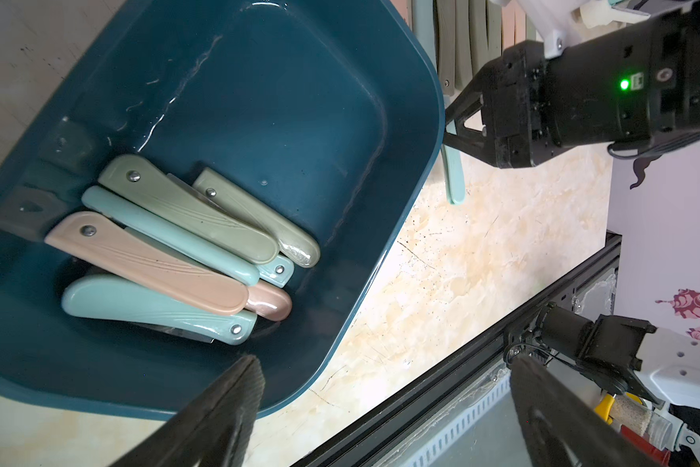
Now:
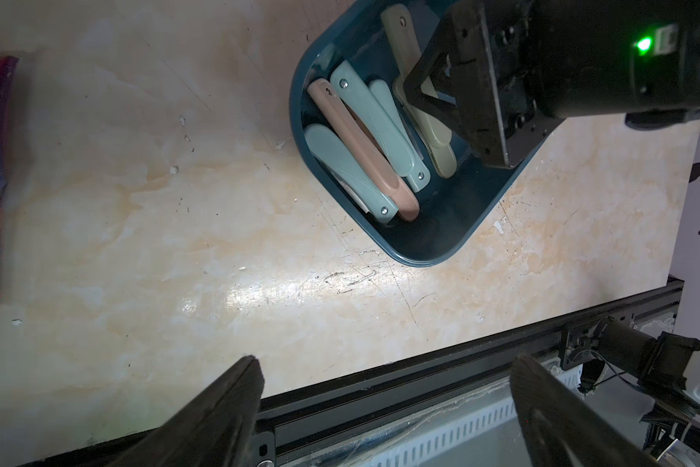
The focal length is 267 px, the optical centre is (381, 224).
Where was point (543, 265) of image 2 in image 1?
[469, 284]
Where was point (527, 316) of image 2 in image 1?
[462, 337]
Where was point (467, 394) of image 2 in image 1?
[409, 438]
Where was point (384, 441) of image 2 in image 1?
out of view
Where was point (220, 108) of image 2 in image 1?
out of view
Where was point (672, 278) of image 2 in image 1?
[610, 234]
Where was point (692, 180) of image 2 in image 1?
hidden
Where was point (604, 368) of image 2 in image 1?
[550, 351]
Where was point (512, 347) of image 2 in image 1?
[451, 374]
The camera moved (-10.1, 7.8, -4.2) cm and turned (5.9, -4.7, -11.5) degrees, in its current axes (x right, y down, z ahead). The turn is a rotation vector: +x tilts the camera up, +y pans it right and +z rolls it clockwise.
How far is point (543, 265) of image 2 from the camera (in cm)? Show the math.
Same point in image 1: (469, 284)
Lens distortion: small
With the camera's turn undone = (469, 284) rotated by (-5.9, 4.7, 11.5) degrees = (480, 336)
Parallax in y = 336 - 265 = 71 px
Pixels from centre = 336 - 224 = 112 px
Depth = (focal length * move down - pixels from centre * move ahead) / parallax = (267 * 7.8 - 112 * (-4.2)) / 71 = (2082.6 - (-470.4)) / 71 = 2553 / 71 = 36.0 cm
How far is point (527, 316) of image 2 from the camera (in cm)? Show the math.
Same point in image 1: (462, 337)
Lens distortion: small, but non-square pixels can throw off triangulation
Estimated depth ~ 36.8 cm
